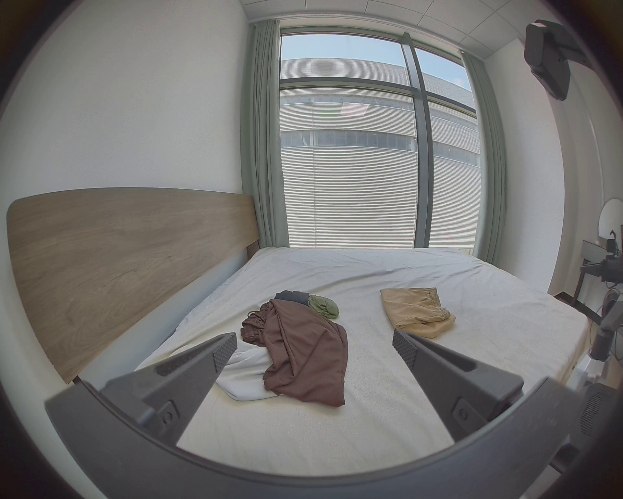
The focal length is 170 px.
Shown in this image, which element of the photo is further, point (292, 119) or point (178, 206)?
point (292, 119)

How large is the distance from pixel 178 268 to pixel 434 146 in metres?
2.193

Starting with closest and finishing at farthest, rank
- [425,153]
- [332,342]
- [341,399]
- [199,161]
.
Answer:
1. [341,399]
2. [332,342]
3. [199,161]
4. [425,153]

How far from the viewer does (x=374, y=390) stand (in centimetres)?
30.0

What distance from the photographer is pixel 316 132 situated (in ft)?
4.514

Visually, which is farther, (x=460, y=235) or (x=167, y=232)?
(x=460, y=235)

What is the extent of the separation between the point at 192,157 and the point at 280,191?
776 millimetres

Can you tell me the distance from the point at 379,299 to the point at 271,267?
659 mm

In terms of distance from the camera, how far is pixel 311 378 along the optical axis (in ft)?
1.065

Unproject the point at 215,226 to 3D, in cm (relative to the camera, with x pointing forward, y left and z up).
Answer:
(82.9, 52.0, 12.7)

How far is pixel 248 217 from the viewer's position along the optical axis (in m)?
1.270

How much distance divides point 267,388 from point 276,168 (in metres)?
1.411

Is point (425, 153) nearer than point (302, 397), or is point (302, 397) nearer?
point (302, 397)

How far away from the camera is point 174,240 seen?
53.5cm

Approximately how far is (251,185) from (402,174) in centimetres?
142.7

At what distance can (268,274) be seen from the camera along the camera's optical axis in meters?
0.928

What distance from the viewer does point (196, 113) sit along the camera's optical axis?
2.083 feet

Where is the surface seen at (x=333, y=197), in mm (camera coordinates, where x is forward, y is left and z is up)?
(1515, -199, 487)

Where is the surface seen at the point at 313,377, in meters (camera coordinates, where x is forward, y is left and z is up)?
(0.329, -0.004, -0.291)

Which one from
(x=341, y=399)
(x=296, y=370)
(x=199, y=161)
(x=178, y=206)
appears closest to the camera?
(x=341, y=399)

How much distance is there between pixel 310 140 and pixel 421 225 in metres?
1.367

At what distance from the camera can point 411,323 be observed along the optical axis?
46.6cm

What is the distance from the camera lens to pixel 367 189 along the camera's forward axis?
1493 millimetres
